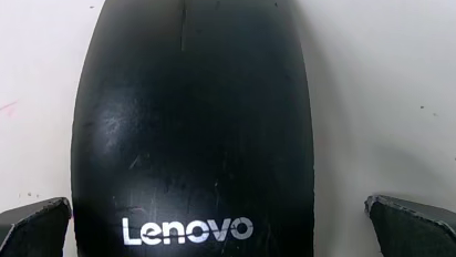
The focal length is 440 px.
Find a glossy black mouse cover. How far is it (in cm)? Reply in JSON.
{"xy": [193, 175], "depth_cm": 8.7}
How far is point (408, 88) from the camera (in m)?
0.117
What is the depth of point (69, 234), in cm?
11.4
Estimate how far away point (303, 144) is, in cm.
9.5
